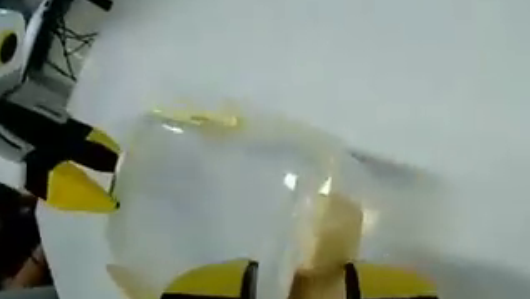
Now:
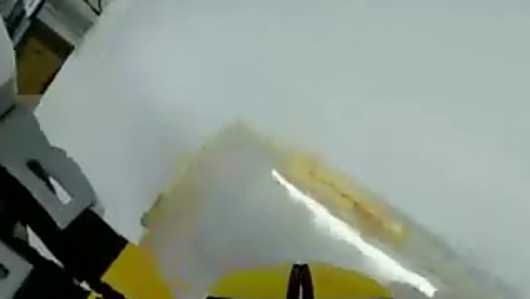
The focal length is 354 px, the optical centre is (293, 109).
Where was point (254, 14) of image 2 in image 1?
[183, 37]
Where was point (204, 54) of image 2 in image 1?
[153, 83]
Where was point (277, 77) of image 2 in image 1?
[202, 82]
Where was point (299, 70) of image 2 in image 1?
[216, 71]
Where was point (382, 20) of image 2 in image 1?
[269, 8]
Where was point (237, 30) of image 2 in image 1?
[173, 55]
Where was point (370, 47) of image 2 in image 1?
[262, 33]
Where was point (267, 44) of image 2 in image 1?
[194, 58]
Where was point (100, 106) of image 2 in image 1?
hidden
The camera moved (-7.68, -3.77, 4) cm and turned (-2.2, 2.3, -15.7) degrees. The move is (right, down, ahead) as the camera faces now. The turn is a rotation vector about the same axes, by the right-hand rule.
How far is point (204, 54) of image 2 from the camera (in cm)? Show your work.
Match in image 1: (153, 83)
Lens distortion: too large to triangulate
Depth ≈ 36.5 cm
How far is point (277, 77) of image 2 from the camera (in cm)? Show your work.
Match in image 1: (202, 82)
Lens distortion: small
With the camera's turn undone = (202, 82) rotated by (2.2, -2.3, 15.7) degrees = (199, 42)
Disparity in x = 199 − 277 = -78 px
Pixels from centre = 199 − 293 = -94 px
Depth = (focal length × move right − pixels from centre × move ahead) ÷ disparity = (354 × (-7.68) − (-94) × 4) ÷ (-78) = (-2718.72 − (-376)) ÷ (-78) = -2342.72 ÷ (-78) = 30.0 cm
